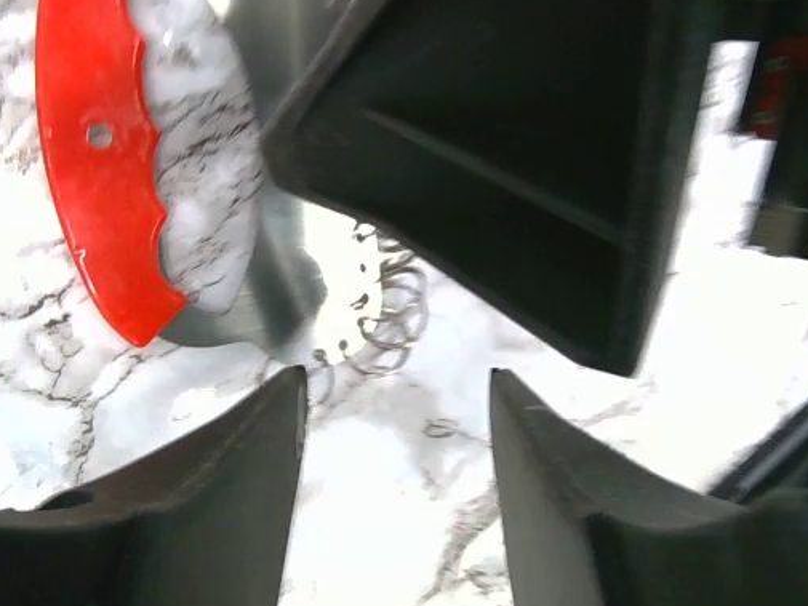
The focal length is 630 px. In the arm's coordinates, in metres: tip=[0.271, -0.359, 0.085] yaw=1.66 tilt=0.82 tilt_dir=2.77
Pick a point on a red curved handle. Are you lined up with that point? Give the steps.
Red curved handle: at (96, 130)
Where the gripper would land if it went straight down: (317, 331)
Offset right in the image ≈ -0.062 m
Offset up in the image ≈ 0.063 m
Image right, in the arm's axes = (cos(yaw), sin(yaw)) = (cos(1.66), sin(1.66)) = (-0.089, 0.996)
Image up, in the arm's axes = (-sin(yaw), cos(yaw)) = (-0.996, -0.089)
Move = offset right * image right + offset up * image up = -0.062 * (-0.089, 0.996) + 0.063 * (-0.996, -0.089) = (-0.057, -0.067) m
Goal = tip + move = (0.271, -0.359) + (-0.057, -0.067) = (0.214, -0.426) m
Length of the move = sqrt((-0.057)^2 + (-0.067)^2) = 0.088 m
Lined up (within 0.02 m)? 0.088 >= 0.02, so no
